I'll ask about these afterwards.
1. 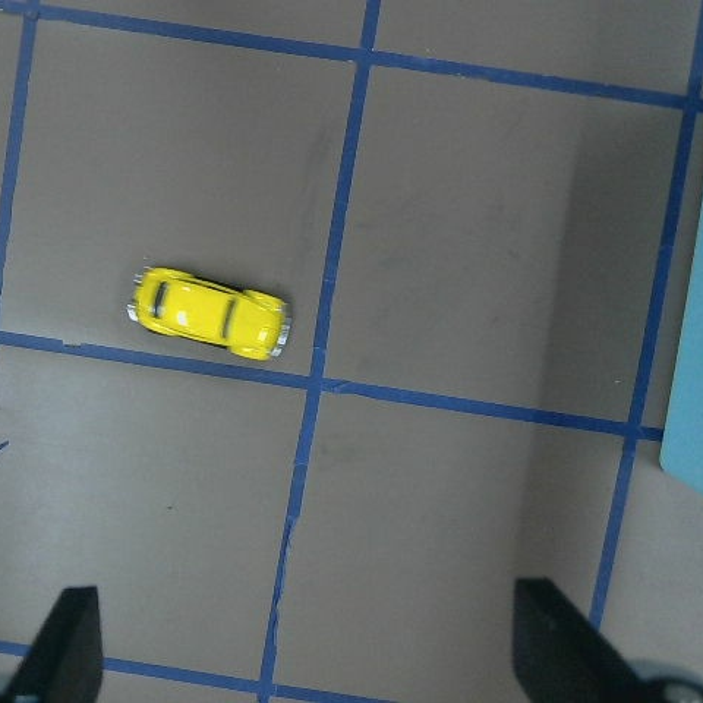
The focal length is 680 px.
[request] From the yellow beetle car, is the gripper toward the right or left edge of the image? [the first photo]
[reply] Right.
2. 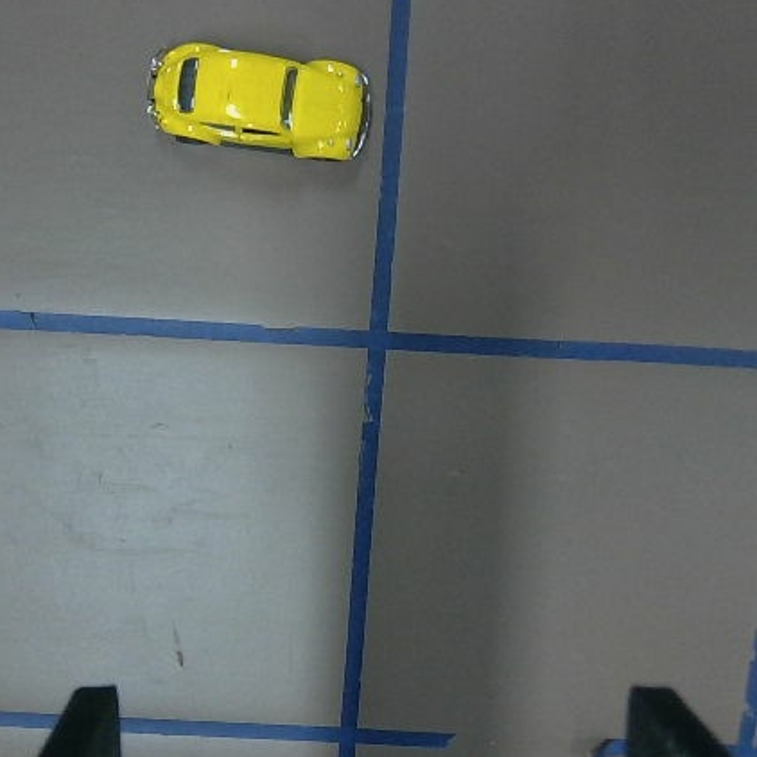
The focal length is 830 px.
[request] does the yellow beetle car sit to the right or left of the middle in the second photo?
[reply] Left.
